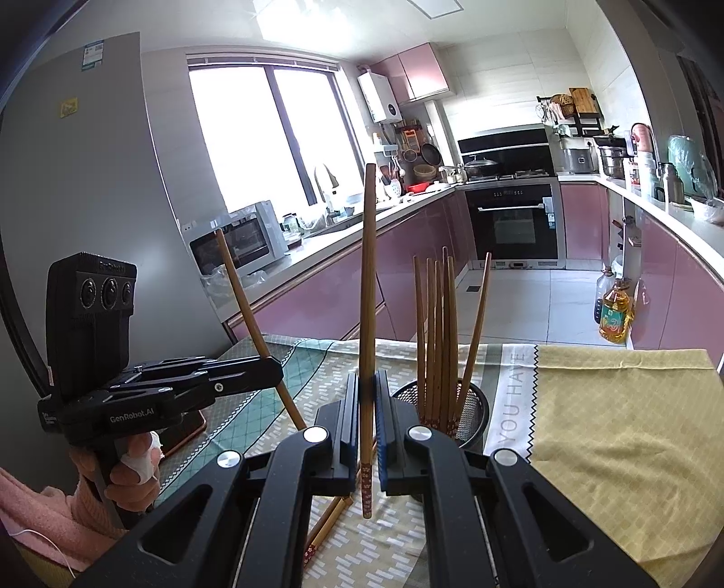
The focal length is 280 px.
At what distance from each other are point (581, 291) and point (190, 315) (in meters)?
2.237

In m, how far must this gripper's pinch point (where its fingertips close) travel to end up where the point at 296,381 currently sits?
0.363

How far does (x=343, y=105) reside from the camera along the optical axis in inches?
79.02

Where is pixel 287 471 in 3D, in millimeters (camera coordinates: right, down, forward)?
(-20, 42, 63)

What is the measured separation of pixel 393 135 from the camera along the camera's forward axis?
7.576ft

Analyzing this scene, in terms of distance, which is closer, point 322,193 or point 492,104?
point 322,193

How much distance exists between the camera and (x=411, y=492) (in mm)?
68

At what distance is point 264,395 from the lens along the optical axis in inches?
17.73

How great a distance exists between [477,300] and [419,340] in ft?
6.250

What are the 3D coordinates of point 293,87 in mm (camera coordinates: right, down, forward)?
(-553, -1786, 1598)

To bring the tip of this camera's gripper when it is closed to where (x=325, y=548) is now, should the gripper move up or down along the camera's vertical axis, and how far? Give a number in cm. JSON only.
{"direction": "down", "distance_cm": 19.0}

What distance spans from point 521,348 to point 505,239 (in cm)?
214.6

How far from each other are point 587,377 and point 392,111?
106.72 inches

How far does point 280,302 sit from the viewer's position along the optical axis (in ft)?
2.925

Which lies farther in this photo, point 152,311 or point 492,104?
point 492,104

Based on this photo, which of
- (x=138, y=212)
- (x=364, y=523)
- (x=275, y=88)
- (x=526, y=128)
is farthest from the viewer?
(x=526, y=128)

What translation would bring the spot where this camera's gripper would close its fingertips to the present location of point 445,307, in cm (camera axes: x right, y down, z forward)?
(7.0, -4.2, 10.6)

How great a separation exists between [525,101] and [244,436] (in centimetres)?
303.0

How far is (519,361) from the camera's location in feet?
1.075

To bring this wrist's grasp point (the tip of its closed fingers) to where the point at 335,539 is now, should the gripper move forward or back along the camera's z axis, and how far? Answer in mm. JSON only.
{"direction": "forward", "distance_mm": 73}

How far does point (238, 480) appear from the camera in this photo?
0.194ft

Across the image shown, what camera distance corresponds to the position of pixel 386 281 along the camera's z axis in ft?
4.519

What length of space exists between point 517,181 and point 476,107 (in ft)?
3.232

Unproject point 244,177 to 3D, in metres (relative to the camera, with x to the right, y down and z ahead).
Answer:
(-0.715, -0.811, 1.404)

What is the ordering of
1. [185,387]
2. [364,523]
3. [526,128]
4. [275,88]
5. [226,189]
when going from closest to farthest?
1. [185,387]
2. [364,523]
3. [226,189]
4. [275,88]
5. [526,128]

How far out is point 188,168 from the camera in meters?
1.051

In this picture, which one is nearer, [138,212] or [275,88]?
[138,212]
